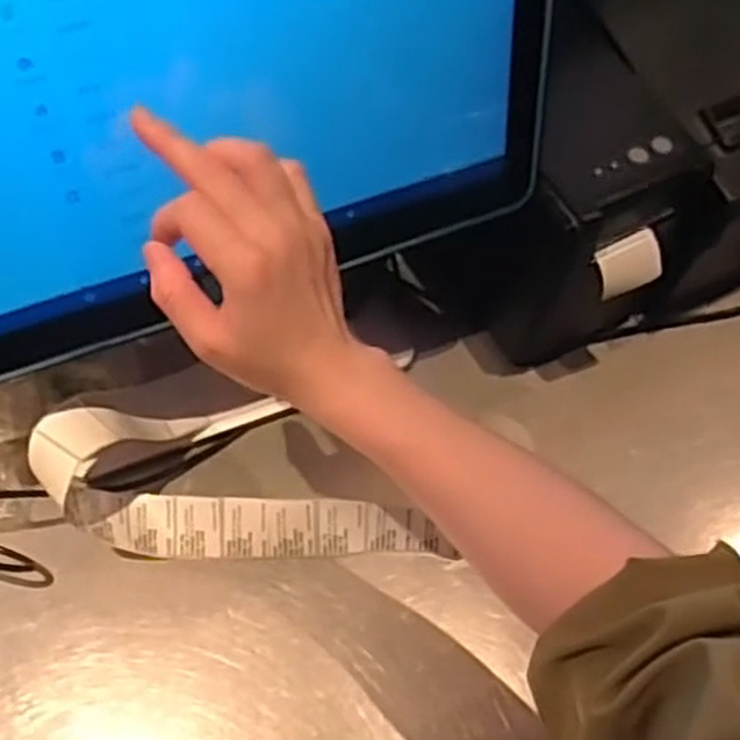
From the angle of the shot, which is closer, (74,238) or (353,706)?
(74,238)

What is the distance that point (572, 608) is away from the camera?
1.179 feet

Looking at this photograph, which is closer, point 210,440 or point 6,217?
point 6,217

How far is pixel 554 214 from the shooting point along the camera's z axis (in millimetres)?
569

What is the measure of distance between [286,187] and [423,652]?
0.292 meters

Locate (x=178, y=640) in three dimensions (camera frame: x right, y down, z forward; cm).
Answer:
(-12.7, 17.9, 54.1)

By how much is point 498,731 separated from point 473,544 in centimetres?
18.6

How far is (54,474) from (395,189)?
0.256 metres

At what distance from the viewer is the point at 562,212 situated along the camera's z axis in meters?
0.553

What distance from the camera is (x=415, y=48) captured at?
0.481 m

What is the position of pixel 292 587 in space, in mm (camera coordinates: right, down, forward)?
(-52, 144, 551)

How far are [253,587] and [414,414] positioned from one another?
0.215 m

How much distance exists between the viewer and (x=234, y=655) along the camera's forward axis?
0.537 metres

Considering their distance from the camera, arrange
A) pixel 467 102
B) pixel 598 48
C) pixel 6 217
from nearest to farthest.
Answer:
pixel 6 217, pixel 467 102, pixel 598 48

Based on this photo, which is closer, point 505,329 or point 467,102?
point 467,102

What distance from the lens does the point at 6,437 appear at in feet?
1.957

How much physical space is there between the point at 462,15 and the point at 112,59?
0.572ft

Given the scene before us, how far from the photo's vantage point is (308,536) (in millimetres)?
561

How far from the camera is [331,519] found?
0.562 meters

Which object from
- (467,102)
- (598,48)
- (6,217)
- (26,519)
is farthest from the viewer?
(598,48)

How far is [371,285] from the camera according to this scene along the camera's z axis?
68.4cm

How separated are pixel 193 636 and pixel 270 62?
0.335m

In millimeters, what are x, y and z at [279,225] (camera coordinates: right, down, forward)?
(-41, -59, 402)
